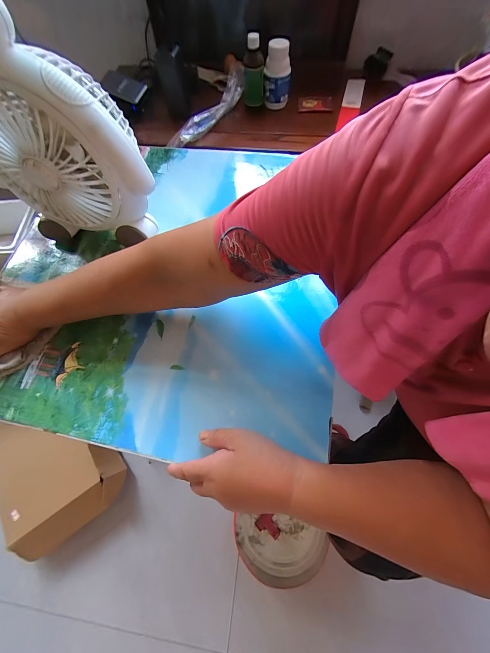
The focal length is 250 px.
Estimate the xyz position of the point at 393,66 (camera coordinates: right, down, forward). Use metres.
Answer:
(0.388, -0.678, 0.646)

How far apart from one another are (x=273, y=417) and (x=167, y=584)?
2.202 feet

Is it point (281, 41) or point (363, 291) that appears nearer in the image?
point (363, 291)

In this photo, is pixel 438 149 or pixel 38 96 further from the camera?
pixel 38 96

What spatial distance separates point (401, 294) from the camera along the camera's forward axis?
0.595 ft

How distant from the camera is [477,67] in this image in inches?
5.45

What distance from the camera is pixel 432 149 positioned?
145 millimetres

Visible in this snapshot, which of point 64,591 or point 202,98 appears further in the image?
point 202,98

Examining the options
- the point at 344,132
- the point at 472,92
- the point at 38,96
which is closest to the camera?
the point at 472,92

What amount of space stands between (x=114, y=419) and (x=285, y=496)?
0.245 m

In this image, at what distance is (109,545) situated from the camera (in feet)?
2.118

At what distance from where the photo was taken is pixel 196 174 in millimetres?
516

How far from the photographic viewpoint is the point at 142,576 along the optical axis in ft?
2.091

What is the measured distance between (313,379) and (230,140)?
2.224ft

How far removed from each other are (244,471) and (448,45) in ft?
3.646

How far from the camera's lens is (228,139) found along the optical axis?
669 millimetres

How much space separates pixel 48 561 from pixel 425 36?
5.276ft

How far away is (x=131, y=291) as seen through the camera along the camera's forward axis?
31.2cm

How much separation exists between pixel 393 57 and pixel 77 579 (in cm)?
154.6

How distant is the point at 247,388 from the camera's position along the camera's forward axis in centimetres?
34.8

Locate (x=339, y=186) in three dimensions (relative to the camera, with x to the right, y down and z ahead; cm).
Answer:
(6.6, -9.7, 17.2)

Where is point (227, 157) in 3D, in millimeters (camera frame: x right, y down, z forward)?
(-37, -359, 524)

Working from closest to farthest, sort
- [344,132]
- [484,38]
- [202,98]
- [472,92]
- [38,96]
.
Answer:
[472,92] < [344,132] < [38,96] < [484,38] < [202,98]
